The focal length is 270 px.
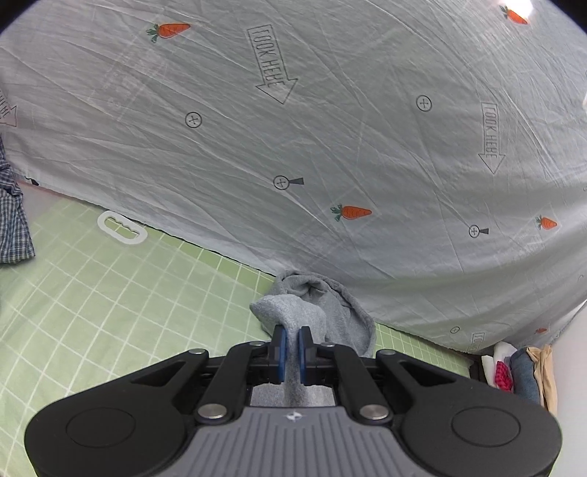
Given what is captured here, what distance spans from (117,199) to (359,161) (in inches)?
17.12

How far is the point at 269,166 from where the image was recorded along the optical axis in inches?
17.46

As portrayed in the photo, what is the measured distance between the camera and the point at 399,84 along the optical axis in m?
0.346

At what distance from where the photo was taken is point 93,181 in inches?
15.01

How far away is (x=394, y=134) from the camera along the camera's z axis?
40.0 cm

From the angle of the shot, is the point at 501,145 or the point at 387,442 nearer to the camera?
the point at 387,442

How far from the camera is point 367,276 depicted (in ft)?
1.848

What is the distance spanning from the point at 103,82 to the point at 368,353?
66.8 centimetres

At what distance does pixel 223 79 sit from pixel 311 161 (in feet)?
0.670

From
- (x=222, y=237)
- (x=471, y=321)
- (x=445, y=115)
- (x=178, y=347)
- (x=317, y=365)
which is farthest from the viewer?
(x=471, y=321)

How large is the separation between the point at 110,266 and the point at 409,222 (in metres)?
0.528

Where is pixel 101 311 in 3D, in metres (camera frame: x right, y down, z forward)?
(-0.246, 0.056, 0.287)

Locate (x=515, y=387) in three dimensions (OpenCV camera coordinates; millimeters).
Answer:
(632, 339, 534)

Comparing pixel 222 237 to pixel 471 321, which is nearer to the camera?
pixel 222 237

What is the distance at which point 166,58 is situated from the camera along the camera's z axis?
1.008ft

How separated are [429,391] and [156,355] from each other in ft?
1.049

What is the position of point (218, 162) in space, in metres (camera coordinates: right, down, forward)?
(-0.126, -0.179, 0.430)

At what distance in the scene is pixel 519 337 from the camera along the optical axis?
0.661m

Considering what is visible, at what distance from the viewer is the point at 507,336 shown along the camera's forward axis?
0.640 m

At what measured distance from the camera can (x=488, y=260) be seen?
1.646 feet

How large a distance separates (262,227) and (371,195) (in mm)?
212

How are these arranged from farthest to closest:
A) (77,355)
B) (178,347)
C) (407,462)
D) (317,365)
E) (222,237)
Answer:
(222,237), (178,347), (77,355), (317,365), (407,462)

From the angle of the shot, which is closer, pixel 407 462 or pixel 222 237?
pixel 407 462
